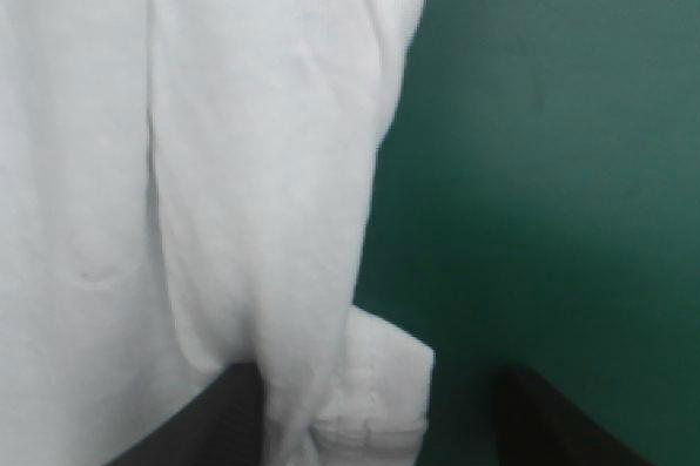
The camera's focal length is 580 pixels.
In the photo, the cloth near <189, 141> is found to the left of the gripper.
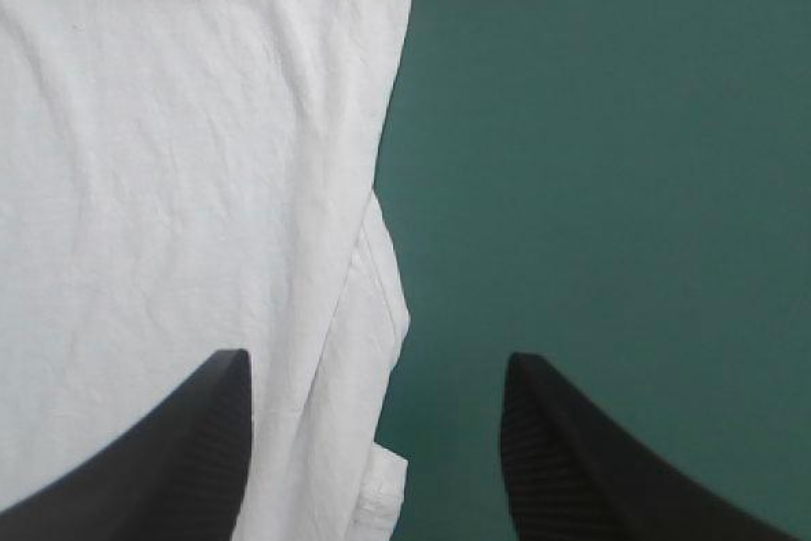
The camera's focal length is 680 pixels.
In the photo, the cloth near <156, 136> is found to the left of the gripper.
